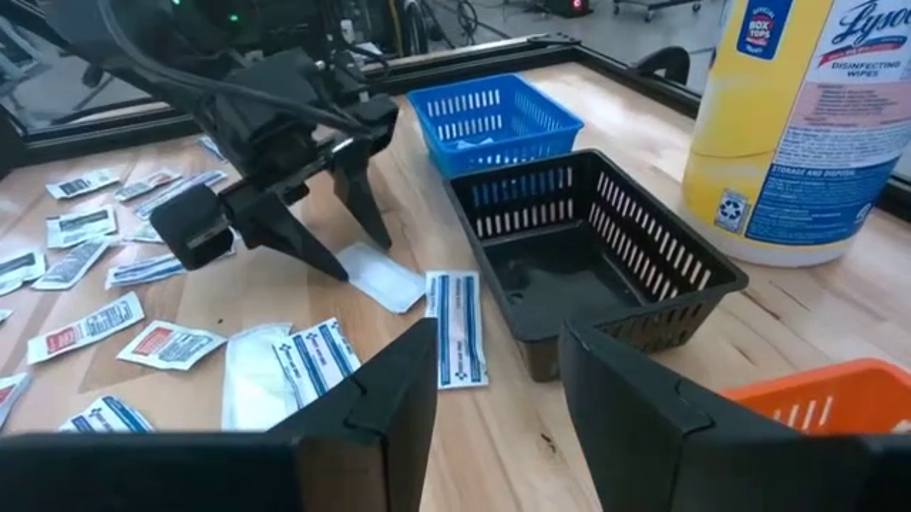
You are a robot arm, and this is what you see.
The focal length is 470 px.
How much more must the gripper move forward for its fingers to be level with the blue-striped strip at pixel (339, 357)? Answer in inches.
about 5.1 in
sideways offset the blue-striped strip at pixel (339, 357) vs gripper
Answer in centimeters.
left 7.7 cm
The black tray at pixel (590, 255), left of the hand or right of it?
right
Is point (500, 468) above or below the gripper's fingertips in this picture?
below
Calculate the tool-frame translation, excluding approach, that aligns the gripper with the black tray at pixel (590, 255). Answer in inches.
right 3.1 in; down 2.0 in
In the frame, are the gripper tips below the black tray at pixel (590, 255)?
yes
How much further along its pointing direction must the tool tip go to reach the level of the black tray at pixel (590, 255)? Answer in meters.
about 0.199 m
